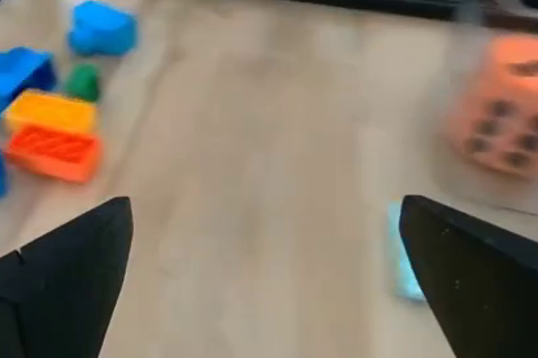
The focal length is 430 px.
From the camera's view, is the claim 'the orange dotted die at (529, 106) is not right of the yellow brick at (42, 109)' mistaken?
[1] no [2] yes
2
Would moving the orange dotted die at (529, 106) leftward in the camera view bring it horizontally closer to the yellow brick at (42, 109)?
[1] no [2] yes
2
